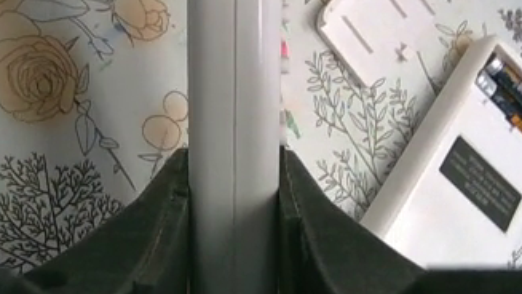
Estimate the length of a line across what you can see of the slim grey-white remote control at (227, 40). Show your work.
Real span ≈ 1.6 cm
Endpoints: (189, 40), (280, 40)
Span in the image = 280 - 189 = 91 px
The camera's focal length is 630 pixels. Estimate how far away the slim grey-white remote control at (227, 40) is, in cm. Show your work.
Distance from the camera = focal length × real span / span in the image = 630 × 1.6 / 91 = 11.1 cm
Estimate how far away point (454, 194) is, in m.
0.221
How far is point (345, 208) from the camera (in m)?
0.223
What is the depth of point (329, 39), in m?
0.229
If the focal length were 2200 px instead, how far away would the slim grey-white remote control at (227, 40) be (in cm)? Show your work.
Distance from the camera = focal length × real span / span in the image = 2200 × 1.6 / 91 = 38.7 cm
